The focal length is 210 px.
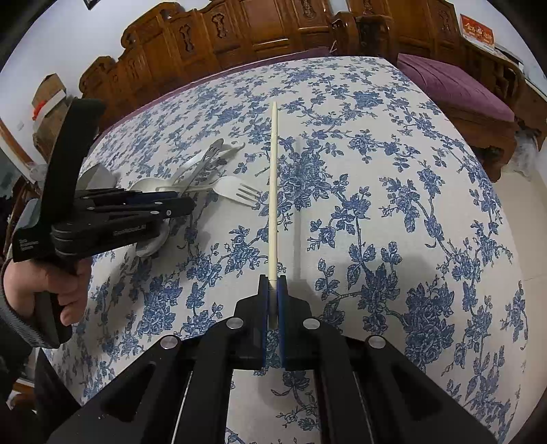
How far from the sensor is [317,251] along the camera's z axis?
0.533 ft

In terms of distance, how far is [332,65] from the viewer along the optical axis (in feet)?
1.193

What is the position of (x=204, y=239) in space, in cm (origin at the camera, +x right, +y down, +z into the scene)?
(-6.6, 0.9, 19.7)

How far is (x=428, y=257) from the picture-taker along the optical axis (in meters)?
0.133

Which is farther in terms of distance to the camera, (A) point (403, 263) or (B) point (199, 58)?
(B) point (199, 58)

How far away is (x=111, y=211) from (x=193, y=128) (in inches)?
10.78

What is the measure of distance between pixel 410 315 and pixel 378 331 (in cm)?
2.7

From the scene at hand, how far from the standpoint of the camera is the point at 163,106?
1.642 feet

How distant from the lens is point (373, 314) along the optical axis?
127 mm

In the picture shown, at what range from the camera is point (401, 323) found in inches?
4.61

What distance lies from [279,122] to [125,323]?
1.049ft

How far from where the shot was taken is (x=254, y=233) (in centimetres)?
18.6

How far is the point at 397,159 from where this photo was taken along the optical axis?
0.187 m

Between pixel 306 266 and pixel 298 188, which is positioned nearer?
pixel 306 266

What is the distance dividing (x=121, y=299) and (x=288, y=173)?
23.7 cm

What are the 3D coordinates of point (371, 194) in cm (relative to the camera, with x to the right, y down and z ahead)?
(9.0, -3.2, 17.4)

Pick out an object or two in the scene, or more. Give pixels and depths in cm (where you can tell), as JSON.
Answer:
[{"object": "pale chopstick", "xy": [273, 191], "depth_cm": 14.1}, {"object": "purple-cushioned bench", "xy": [455, 89]}, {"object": "blue floral tablecloth", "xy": [392, 205], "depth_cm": 16.4}]

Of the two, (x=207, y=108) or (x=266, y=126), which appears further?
(x=207, y=108)
